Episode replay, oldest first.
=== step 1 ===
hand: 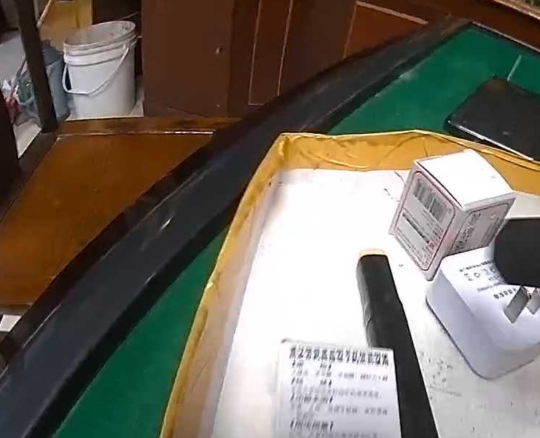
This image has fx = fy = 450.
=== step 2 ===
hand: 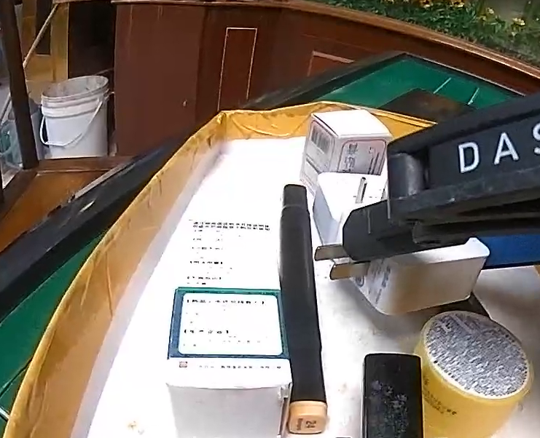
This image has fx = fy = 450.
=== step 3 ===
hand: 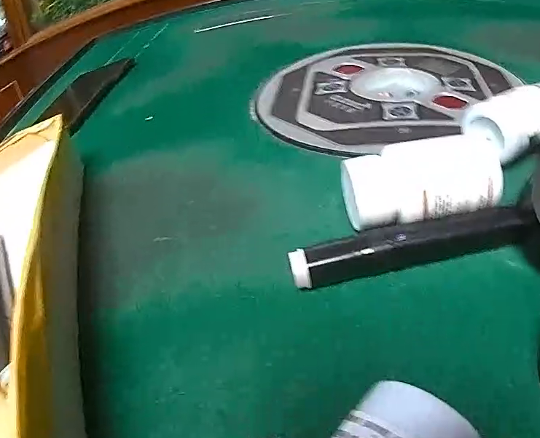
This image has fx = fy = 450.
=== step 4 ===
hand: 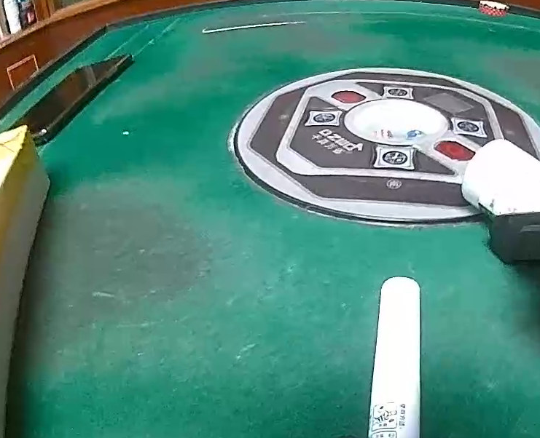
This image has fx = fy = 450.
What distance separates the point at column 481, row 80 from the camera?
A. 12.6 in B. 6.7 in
A
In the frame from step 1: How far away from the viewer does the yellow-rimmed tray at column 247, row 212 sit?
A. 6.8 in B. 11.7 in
A
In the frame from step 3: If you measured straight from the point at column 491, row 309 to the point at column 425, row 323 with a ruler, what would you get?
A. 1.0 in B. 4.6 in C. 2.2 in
A
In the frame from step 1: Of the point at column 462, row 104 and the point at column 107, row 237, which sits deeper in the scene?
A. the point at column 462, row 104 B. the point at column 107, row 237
A
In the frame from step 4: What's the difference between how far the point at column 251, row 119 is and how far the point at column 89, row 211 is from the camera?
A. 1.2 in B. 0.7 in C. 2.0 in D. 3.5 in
C
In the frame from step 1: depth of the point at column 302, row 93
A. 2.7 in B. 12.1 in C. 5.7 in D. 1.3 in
B
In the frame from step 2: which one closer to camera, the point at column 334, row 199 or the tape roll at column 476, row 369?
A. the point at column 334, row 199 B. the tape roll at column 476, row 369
B
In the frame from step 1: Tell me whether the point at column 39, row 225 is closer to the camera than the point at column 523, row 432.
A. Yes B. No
B
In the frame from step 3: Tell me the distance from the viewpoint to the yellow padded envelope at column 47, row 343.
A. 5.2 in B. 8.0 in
A
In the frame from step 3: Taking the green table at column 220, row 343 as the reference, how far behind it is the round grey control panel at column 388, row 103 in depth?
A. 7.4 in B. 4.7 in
B
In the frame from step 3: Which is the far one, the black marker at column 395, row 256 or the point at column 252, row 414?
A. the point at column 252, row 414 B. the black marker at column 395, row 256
B
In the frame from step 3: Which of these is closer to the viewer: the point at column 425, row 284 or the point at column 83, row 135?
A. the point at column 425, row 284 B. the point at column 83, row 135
A
